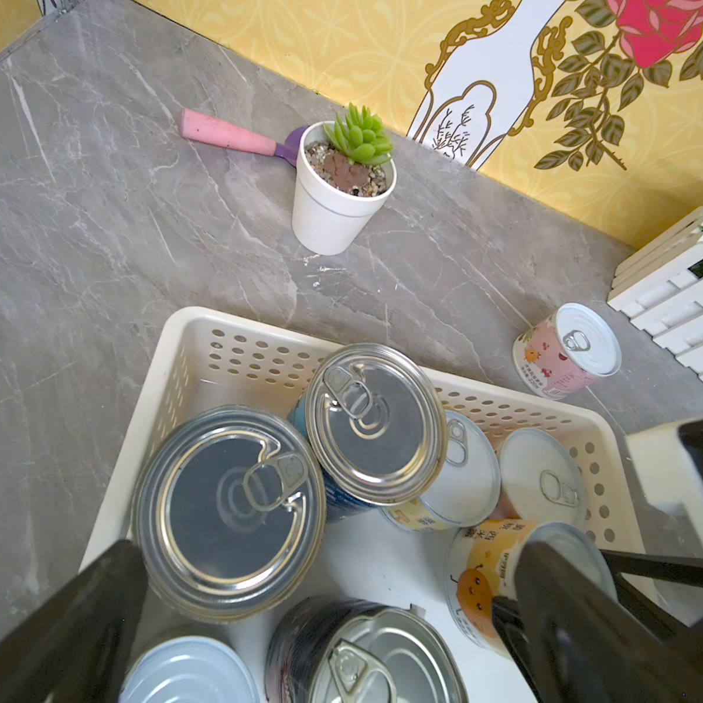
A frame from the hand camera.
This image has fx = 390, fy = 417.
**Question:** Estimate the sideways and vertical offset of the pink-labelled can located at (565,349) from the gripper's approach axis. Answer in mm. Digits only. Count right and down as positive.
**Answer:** 228, 86

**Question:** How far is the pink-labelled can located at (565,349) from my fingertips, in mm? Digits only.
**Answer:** 359

